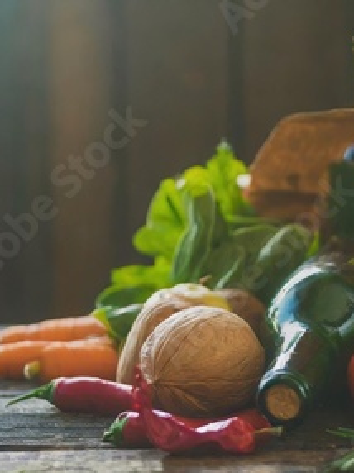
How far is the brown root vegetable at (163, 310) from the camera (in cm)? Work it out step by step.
Opposite edges: (115, 379), (225, 297)
True size ≈ 12.6 cm
Size in pixels = √((225 - 115)² + (379 - 297)²) = 137 px
Focal length ≈ 1040 px
Depth = focal length × true size / size in pixels = 1040 × 12.6 / 137 = 95.6 cm
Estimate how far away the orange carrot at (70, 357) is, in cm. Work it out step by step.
Opposite edges: (24, 366), (117, 363)
True size ≈ 9.7 cm
Size in pixels = √((117 - 24)² + (366 - 363)²) = 93 px
Depth = focal length × true size / size in pixels = 1040 × 9.7 / 93 = 108.5 cm
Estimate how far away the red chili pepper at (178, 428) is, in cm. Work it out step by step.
Opposite edges: (132, 387), (279, 434)
True size ≈ 11.3 cm
Size in pixels = √((279 - 132)² + (434 - 387)²) = 154 px
Depth = focal length × true size / size in pixels = 1040 × 11.3 / 154 = 76.3 cm
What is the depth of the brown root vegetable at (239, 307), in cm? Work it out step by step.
Opposite edges: (218, 290), (264, 332)
True size ≈ 6.2 cm
Size in pixels = √((264 - 218)² + (332 - 290)²) = 62 px
Depth = focal length × true size / size in pixels = 1040 × 6.2 / 62 = 104.0 cm
